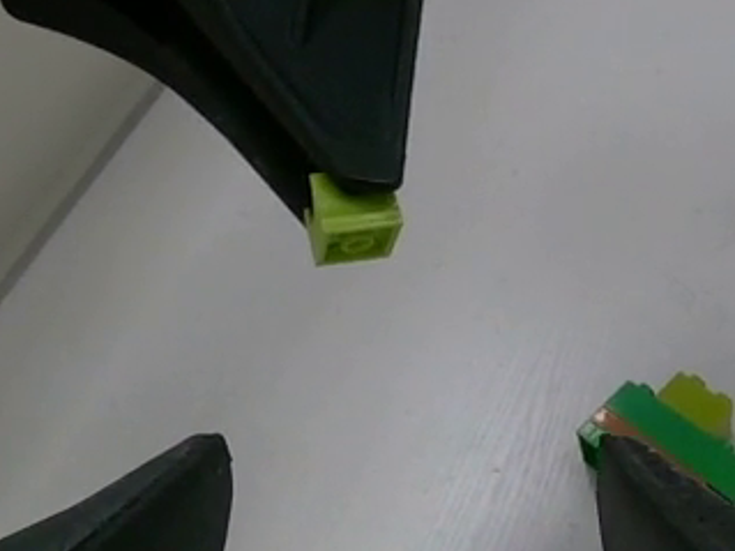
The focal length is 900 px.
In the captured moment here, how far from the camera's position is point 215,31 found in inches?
7.31

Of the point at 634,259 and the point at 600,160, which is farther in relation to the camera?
the point at 600,160

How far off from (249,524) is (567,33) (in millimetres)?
412

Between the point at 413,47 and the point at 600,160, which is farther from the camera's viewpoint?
the point at 600,160

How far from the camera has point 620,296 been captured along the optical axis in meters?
0.501

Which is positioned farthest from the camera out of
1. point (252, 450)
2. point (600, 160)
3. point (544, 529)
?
point (600, 160)

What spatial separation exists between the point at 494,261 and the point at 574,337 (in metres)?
0.078

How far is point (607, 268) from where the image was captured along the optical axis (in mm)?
515

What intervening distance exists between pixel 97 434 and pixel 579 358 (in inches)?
11.48

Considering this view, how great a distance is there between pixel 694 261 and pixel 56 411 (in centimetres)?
39.9

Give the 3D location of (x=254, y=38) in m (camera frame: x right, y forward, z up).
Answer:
(-0.021, 0.181, 0.045)

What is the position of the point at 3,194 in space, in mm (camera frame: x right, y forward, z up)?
(-266, 691, 58)

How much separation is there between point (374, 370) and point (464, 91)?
0.236 meters

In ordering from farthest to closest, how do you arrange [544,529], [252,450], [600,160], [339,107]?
[600,160] > [252,450] > [544,529] > [339,107]

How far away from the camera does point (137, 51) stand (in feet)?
0.732

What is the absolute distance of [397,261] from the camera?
569mm

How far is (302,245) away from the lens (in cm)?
60.3

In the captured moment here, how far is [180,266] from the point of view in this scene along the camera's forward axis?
0.626 meters

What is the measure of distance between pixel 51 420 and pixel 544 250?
12.70 inches

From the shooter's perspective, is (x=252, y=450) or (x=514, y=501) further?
(x=252, y=450)

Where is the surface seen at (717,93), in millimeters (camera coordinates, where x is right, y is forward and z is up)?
(227, 577, 118)

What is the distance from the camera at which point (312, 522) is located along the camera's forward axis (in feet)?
1.544

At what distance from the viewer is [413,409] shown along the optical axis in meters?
0.496
